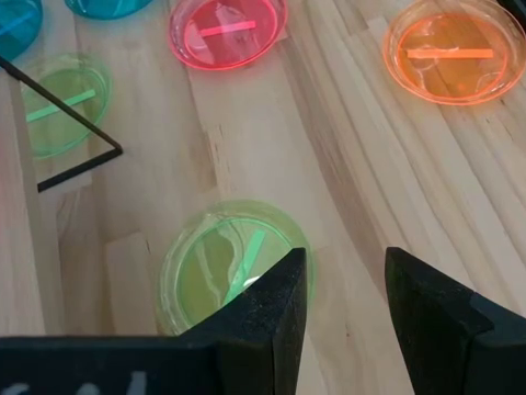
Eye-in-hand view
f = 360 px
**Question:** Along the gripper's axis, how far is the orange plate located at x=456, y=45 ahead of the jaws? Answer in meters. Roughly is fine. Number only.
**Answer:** 0.36

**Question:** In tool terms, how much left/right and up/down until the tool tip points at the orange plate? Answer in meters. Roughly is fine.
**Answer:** 0.15 to the right; 0.08 up

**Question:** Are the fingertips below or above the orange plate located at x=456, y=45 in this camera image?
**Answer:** below

